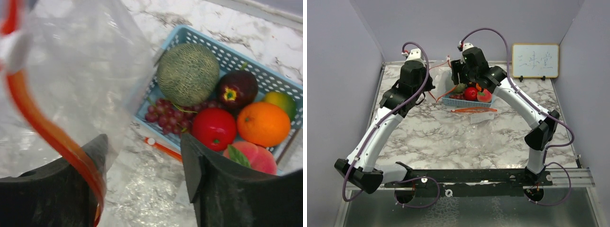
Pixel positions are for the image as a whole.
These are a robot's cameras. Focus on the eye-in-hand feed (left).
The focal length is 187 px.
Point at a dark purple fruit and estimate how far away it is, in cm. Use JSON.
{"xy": [236, 89], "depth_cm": 30.8}
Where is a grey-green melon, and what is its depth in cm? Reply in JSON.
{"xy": [188, 73], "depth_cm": 31.0}
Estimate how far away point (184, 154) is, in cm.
13.3
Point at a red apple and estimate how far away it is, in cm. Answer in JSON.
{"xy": [214, 128], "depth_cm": 31.8}
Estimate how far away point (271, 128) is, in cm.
27.9
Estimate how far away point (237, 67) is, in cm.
37.1
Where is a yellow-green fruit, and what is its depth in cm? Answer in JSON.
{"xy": [282, 100], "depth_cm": 33.4}
